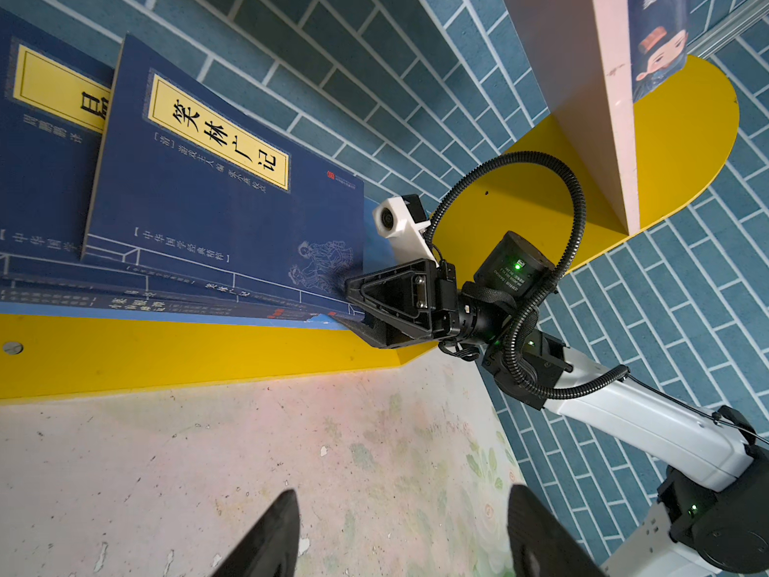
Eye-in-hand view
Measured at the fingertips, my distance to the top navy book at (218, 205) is 19.9 cm.
